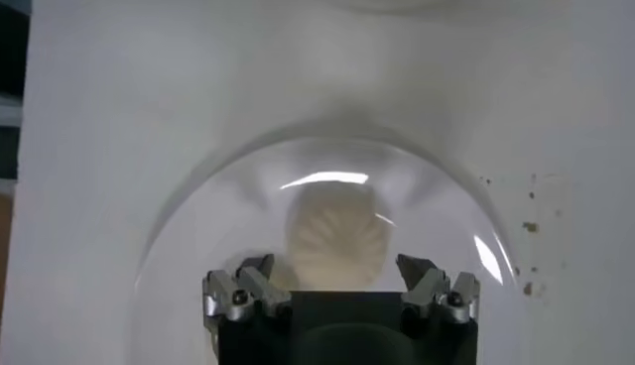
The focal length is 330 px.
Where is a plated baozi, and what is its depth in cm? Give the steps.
Pixel: (335, 241)
Opposite edges: (286, 236), (389, 236)
Size in pixels = 389 - 286 = 103 px
Physical size ≈ 8.9 cm
Depth = focal length · physical size / size in pixels = 330 · 8.9 / 103 = 28.5 cm
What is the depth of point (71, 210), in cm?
26.7
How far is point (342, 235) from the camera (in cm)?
27.8
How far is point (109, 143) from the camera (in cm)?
27.2
